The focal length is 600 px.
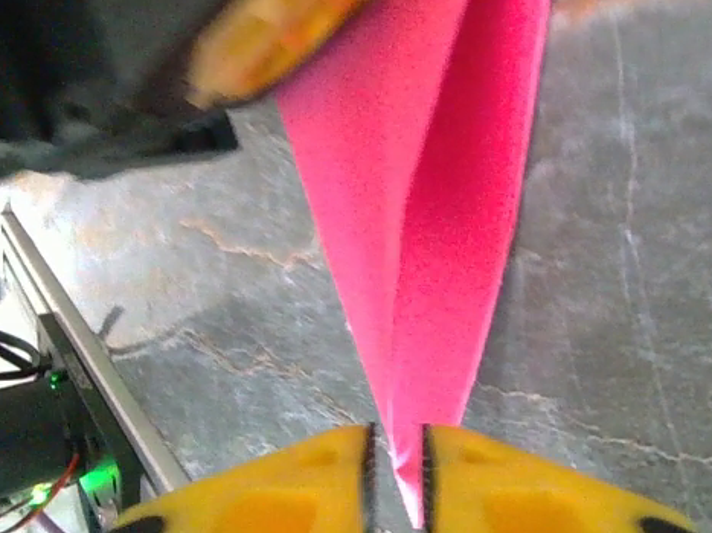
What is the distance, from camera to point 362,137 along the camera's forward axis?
0.410 ft

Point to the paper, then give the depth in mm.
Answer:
[439, 174], 109 mm

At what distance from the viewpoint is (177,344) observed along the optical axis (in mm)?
247

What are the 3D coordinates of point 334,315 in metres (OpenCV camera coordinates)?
(-0.005, 0.012, 0.150)

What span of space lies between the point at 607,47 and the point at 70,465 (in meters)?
0.386

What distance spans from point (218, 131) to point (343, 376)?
67mm

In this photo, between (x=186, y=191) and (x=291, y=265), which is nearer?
(x=291, y=265)

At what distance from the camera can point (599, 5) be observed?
0.081 m

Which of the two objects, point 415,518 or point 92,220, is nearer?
point 415,518

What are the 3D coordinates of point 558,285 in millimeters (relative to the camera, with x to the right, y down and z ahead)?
(33, 3, 95)

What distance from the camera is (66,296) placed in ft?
1.387

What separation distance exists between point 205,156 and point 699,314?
108mm

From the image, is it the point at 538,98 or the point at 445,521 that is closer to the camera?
the point at 445,521

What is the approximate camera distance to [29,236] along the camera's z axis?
51.1 centimetres

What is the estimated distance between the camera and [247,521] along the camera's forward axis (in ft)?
0.247

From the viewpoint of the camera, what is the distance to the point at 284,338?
0.566 feet

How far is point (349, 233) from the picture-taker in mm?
135

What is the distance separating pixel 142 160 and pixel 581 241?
84 mm
